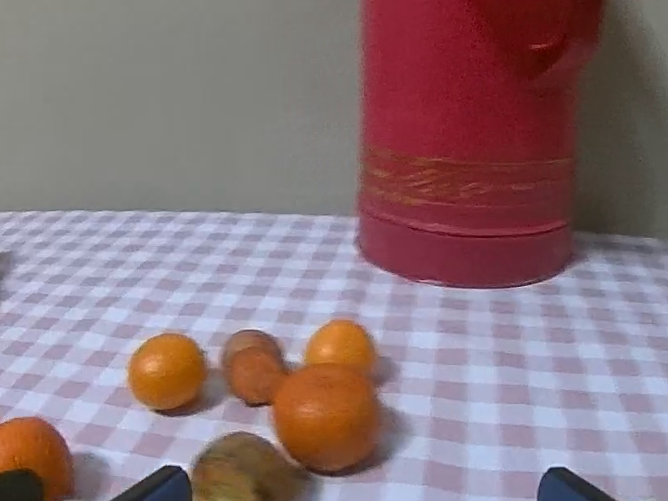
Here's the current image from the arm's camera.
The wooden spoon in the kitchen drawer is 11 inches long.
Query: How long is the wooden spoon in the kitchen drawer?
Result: The wooden spoon is 11 inches long.
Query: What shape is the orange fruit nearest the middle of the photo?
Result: Roughly round
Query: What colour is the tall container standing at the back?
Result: The tall container is red.
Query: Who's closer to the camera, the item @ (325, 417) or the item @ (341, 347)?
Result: The item @ (325, 417).
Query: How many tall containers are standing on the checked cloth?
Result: Just one
